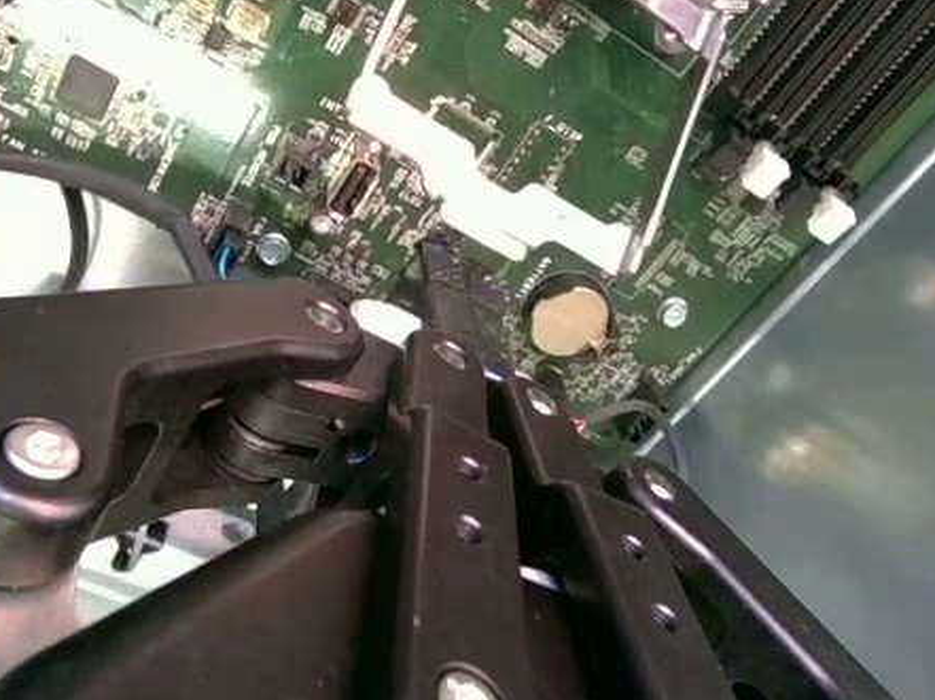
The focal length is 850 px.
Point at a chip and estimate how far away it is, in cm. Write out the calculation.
Pixel: (85, 90)
Endpoints: (63, 76), (110, 100)
Size in the image = sqrt((110 - 63)^2 + (100 - 76)^2) = 53 px
Real size: about 1.1 cm
Depth = focal length * real size / size in the image = 850 * 1.1 / 53 = 17.6 cm
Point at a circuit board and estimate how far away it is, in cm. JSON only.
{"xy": [179, 20], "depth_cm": 17.1}
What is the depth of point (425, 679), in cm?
6.3
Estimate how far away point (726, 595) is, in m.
0.105
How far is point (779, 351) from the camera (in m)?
0.201
